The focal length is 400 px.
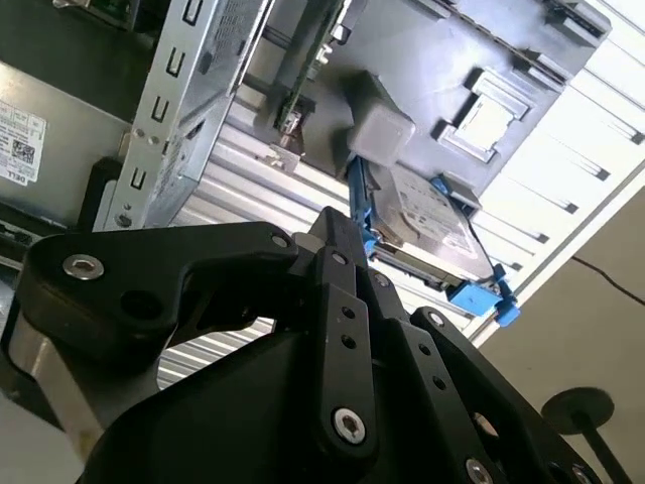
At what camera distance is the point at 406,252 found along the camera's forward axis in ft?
0.776

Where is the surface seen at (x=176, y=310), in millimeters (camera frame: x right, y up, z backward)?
(-27, -13, -73)

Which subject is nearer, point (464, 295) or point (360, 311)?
point (360, 311)

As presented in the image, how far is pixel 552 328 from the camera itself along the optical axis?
154.3cm

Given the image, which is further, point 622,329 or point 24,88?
point 622,329

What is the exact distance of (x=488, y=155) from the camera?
34.7 cm

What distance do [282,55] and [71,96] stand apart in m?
0.178

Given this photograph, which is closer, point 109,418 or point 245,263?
point 109,418

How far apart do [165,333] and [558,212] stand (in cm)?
42.0

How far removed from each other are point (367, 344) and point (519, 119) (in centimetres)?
31.7

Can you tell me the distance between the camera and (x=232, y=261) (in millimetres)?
93

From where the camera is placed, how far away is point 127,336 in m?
0.064

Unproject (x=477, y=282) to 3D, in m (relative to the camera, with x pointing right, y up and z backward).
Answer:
(0.099, -0.027, -0.254)

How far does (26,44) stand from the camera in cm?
20.7

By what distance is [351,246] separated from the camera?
134 mm

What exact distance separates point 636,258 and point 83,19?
1696mm

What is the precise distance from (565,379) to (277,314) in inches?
78.27

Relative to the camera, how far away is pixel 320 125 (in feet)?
1.132

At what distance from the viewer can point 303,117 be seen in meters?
0.324

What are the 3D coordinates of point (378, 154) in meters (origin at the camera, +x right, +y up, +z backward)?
(0.031, 0.047, -0.215)

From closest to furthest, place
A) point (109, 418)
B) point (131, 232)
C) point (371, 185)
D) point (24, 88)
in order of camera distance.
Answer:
point (109, 418)
point (131, 232)
point (24, 88)
point (371, 185)

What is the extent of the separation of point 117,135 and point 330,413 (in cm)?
18.9

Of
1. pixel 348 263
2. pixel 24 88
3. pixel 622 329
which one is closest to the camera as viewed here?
pixel 348 263
